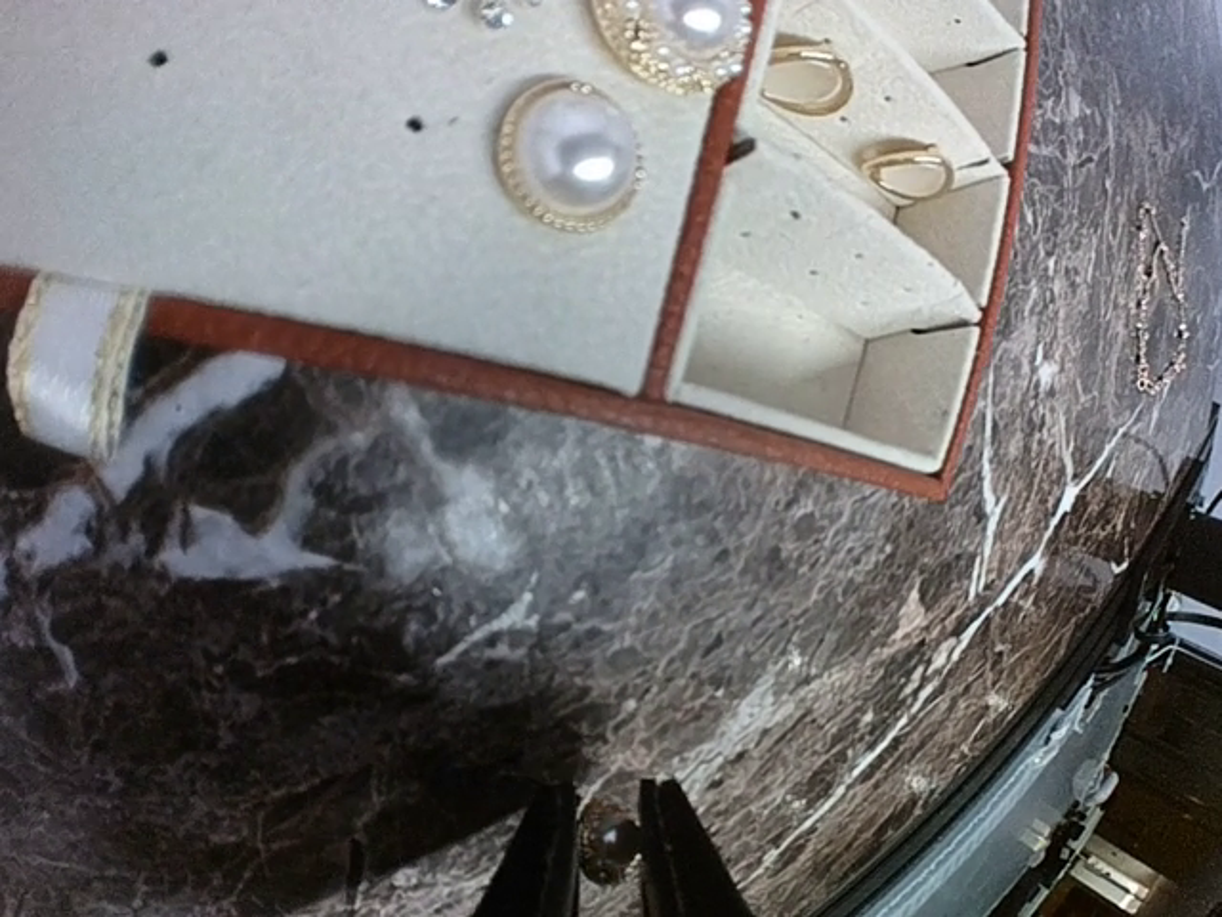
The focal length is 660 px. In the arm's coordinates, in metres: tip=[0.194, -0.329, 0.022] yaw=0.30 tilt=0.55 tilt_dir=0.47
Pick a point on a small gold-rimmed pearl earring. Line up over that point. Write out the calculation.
Small gold-rimmed pearl earring: pixel (569, 167)
Where the gripper would land: (577, 769)
Error right in the picture ≈ -0.013 m
Error up in the picture ≈ 0.088 m
Picture right, in the arm's axes = (cos(yaw), sin(yaw)) = (cos(0.30), sin(0.30)) = (0.955, 0.296)
Picture up, in the arm's axes = (-sin(yaw), cos(yaw)) = (-0.296, 0.955)
Move = error right × picture right + error up × picture up = -0.013 × (0.955, 0.296) + 0.088 × (-0.296, 0.955) = (-0.038, 0.080) m
New position = tip + move = (0.194, -0.329) + (-0.038, 0.080) = (0.156, -0.249) m
Distance to move = √((-0.038)² + 0.080²) = 0.089 m
Lined up before the move (within 0.02 m)? 0.089 ≥ 0.02, so no
